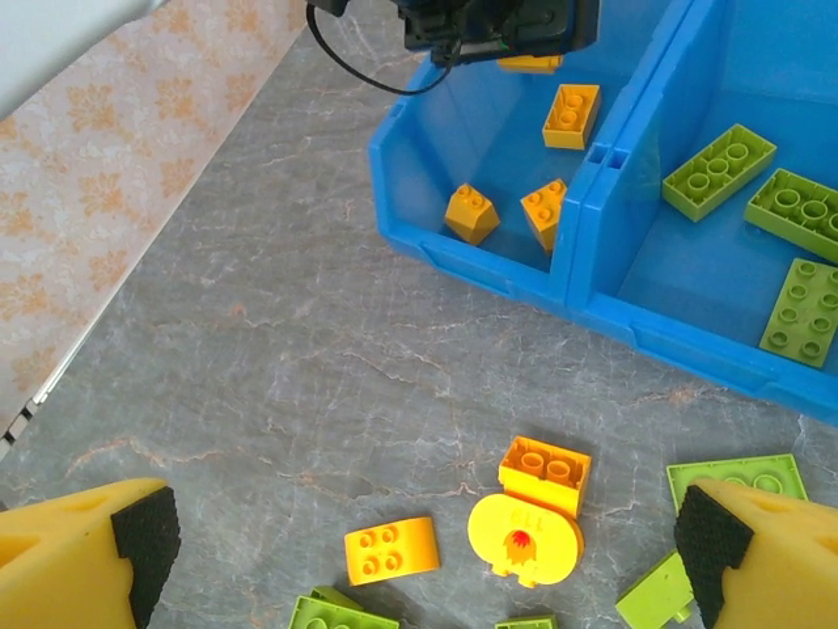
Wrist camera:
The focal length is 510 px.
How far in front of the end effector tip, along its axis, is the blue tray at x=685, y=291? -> Approximately 24.0 centimeters.
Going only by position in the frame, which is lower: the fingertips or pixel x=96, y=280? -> In the frame, the fingertips appear lower than pixel x=96, y=280.
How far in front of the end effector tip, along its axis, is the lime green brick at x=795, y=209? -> Approximately 24.2 centimeters.
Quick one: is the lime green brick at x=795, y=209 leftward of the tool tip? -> No.
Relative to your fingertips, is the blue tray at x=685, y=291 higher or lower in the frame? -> In the frame, the blue tray at x=685, y=291 appears higher than the fingertips.
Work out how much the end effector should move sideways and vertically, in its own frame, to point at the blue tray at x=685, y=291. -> Shift 17.3 centimeters right and 6.4 centimeters down.
